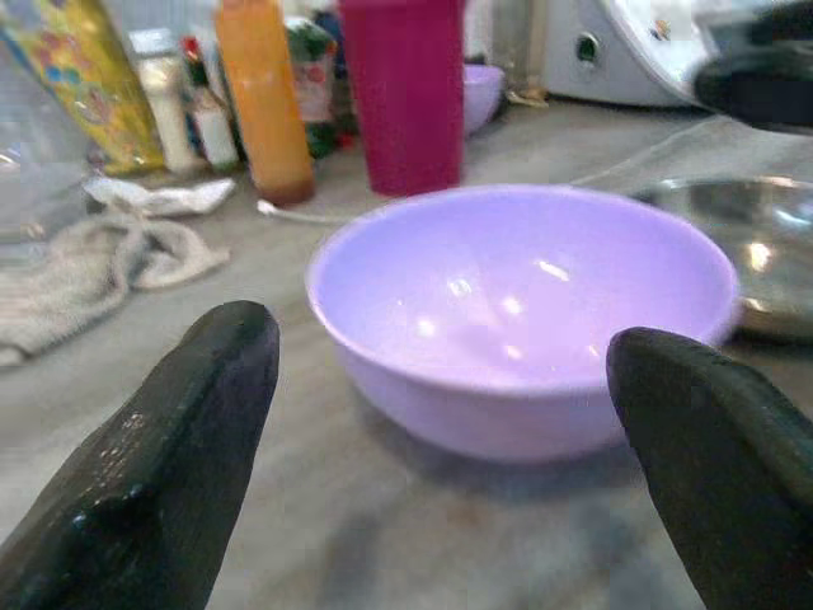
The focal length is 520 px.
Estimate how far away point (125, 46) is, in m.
0.487
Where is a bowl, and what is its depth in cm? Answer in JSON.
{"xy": [521, 306], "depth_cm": 24.4}
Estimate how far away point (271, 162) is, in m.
0.414
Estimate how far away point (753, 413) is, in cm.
6.5
